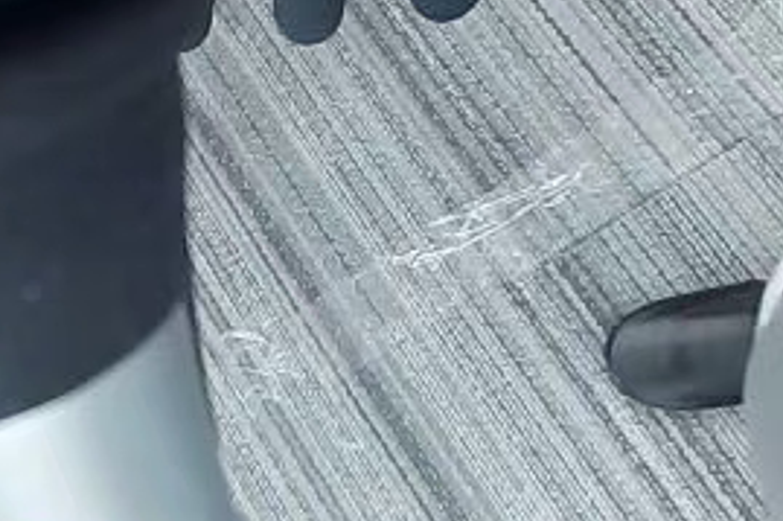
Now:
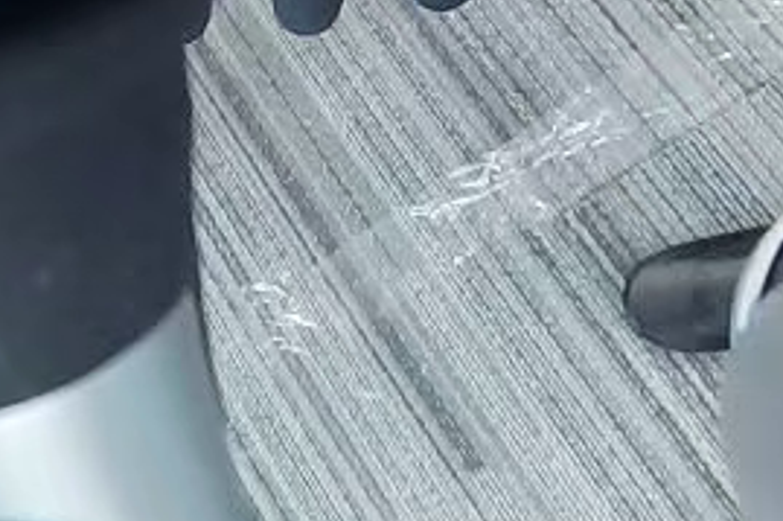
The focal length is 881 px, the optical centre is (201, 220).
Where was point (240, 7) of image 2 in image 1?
[224, 38]
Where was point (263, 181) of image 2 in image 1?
[243, 227]
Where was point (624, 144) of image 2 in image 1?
[604, 197]
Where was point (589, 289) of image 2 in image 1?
[570, 342]
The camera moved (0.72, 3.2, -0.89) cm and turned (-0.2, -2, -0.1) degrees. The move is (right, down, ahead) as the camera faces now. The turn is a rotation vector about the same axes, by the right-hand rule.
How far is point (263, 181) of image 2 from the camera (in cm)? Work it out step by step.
Same point in image 1: (243, 227)
Lens distortion: small
With the camera's turn undone = (243, 227) rotated by (0.2, 2, 0.1) degrees = (274, 224)
Disparity in y = 224 - 181 = 43 px
Pixels from centre = 224 - 220 = 4 px
Depth = (focal length · move down - pixels from centre · move ahead) / disparity = (881 · 3.2 - 4 · (-0.89)) / 43 = (2819.2 - (-3.56)) / 43 = 2822.76 / 43 = 65.6 cm
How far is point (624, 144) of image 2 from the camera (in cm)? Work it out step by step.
Same point in image 1: (604, 197)
Lens distortion: small
With the camera's turn undone = (604, 197) rotated by (0.2, 2, 0.1) degrees = (642, 194)
Disparity in y = 194 - 144 = 50 px
Pixels from centre = 194 - 220 = -26 px
Depth = (focal length · move down - pixels from centre · move ahead) / disparity = (881 · 3.2 - (-26) · (-0.89)) / 50 = (2819.2 - 23.14) / 50 = 2796.06 / 50 = 55.9 cm
